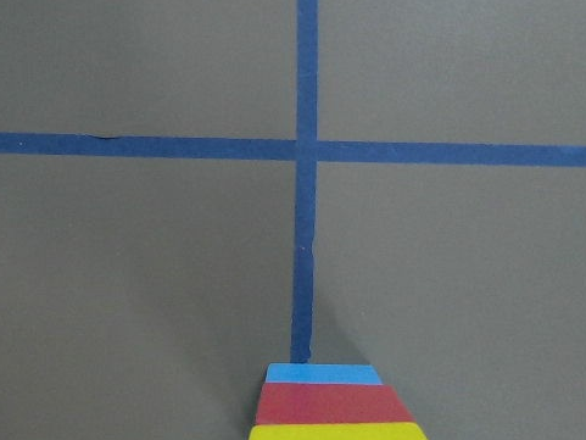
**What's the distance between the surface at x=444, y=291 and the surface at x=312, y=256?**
Just about 66mm.

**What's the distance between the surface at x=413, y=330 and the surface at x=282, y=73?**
Just about 139mm.

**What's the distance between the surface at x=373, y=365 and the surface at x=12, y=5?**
Just about 245mm.

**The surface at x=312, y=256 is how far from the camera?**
That's 271mm.

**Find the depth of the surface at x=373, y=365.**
Around 271mm.

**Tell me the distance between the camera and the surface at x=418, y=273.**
Depth: 271mm.

